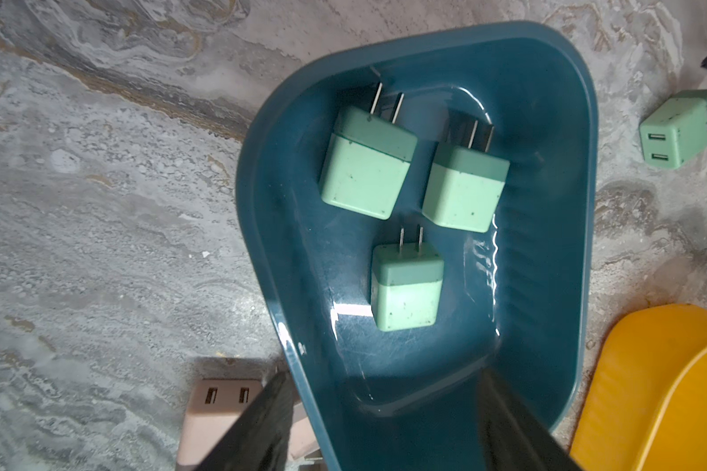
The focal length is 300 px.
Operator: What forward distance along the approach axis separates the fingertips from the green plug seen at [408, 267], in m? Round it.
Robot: About 0.08 m along the axis.
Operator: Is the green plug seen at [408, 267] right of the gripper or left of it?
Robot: That's right.
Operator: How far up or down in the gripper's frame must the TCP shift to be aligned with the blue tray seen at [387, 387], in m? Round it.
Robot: The gripper should go 0.12 m down.
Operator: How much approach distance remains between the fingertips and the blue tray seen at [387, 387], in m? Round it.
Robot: 0.08 m more.
